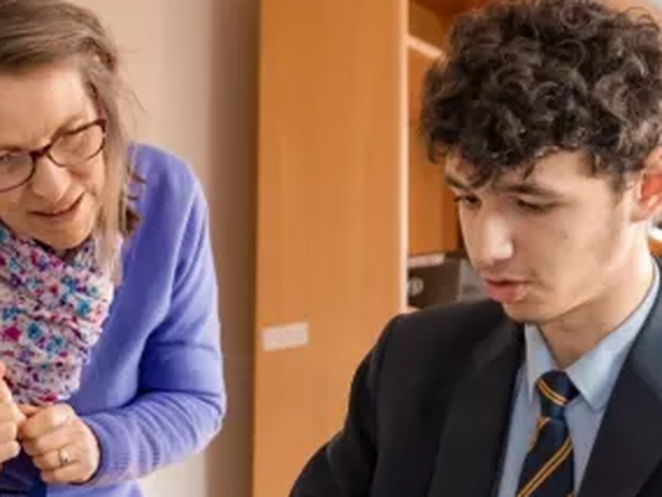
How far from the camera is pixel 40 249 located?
1613mm

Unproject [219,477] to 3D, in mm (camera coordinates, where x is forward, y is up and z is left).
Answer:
(3114, -443, 216)

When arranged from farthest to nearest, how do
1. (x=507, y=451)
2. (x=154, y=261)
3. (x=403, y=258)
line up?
(x=403, y=258) > (x=154, y=261) > (x=507, y=451)

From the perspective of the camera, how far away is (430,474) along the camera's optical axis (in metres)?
1.36

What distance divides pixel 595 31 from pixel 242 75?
194 cm

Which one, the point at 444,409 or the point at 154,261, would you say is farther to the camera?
the point at 154,261

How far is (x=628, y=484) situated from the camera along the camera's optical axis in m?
1.22

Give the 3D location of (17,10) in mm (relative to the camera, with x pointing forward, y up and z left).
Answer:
(1555, 231, 304)

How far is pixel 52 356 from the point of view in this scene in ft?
5.19

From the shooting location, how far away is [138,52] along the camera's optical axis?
3020mm

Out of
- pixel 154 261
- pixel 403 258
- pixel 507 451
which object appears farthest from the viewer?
pixel 403 258

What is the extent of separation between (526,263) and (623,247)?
98 mm

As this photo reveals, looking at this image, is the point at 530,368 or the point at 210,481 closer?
the point at 530,368

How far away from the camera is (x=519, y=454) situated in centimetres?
134

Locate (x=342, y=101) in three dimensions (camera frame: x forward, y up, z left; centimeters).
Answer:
(312, 28, -2)

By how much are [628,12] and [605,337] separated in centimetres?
31

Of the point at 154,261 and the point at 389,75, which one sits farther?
the point at 389,75

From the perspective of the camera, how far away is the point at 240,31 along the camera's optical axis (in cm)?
334

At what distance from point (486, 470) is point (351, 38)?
190 cm

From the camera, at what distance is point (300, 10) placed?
320cm

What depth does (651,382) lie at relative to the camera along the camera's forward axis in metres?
1.28

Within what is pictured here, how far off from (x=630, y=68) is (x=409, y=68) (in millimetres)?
1816

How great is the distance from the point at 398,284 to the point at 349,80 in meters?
0.42
